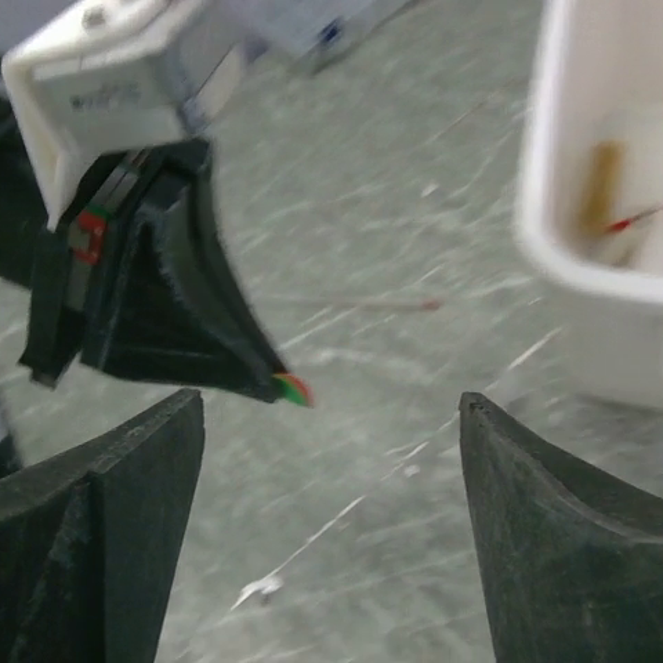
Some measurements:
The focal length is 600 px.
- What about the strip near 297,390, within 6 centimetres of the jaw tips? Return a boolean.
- False
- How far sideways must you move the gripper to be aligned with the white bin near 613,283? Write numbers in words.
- Eleven centimetres right
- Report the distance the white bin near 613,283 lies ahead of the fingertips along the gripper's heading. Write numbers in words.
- Nine centimetres
